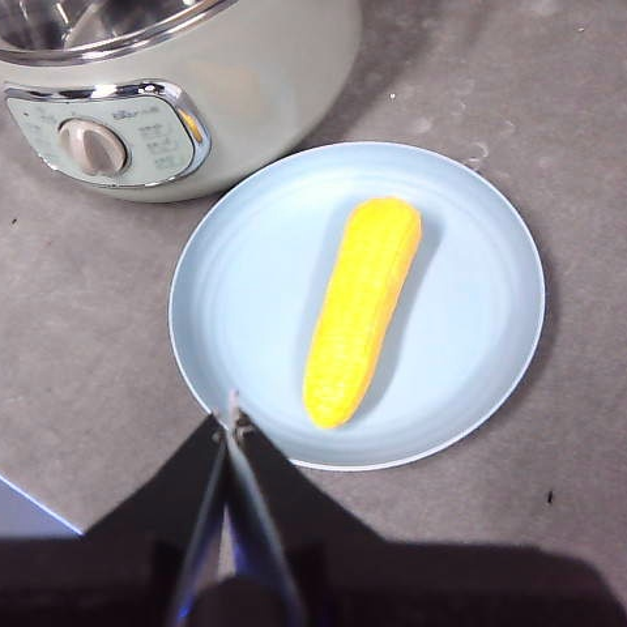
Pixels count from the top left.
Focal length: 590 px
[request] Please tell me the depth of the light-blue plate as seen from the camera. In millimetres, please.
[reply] 367 millimetres.
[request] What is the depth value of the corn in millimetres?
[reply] 313 millimetres.
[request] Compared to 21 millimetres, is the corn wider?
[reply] Yes.
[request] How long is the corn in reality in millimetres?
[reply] 129 millimetres.
